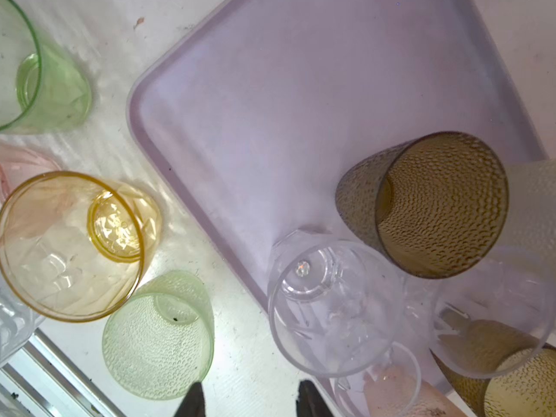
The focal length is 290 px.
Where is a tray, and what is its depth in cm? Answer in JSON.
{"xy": [328, 67], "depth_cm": 23.6}
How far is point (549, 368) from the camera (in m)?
0.217
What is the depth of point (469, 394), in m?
0.219
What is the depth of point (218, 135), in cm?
24.1
